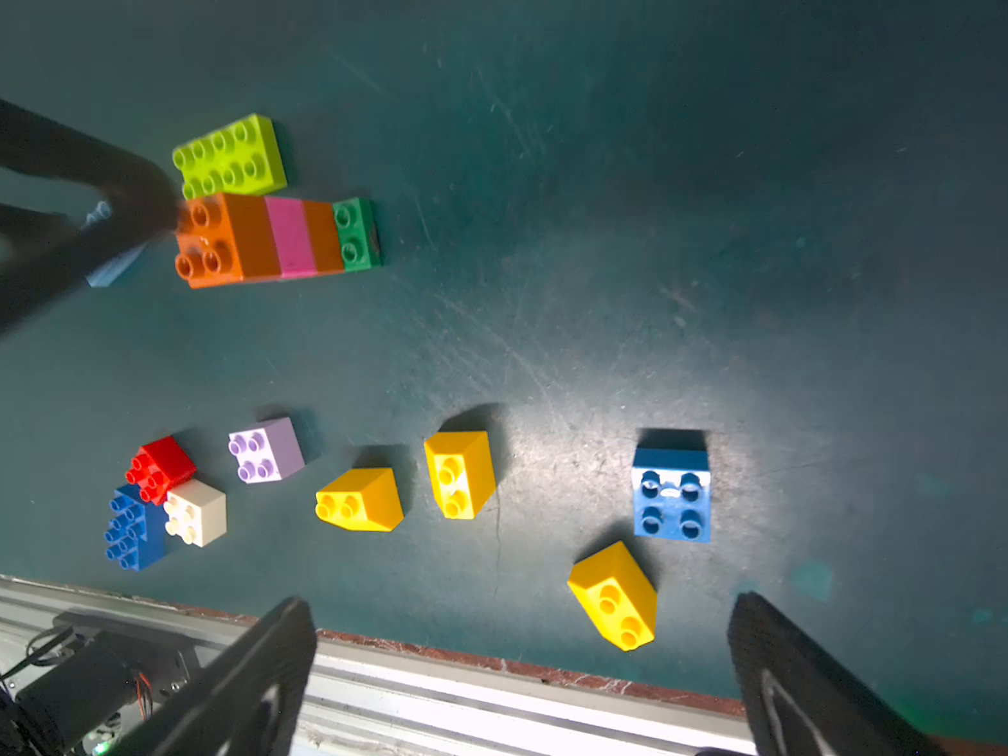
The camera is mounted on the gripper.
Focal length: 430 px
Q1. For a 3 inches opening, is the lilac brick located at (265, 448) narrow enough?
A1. yes

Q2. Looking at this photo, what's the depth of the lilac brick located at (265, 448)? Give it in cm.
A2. 26.3 centimeters

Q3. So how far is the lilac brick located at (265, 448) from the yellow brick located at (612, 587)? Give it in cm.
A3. 21.2 centimeters

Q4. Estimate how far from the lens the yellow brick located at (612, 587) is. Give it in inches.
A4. 7.7 inches

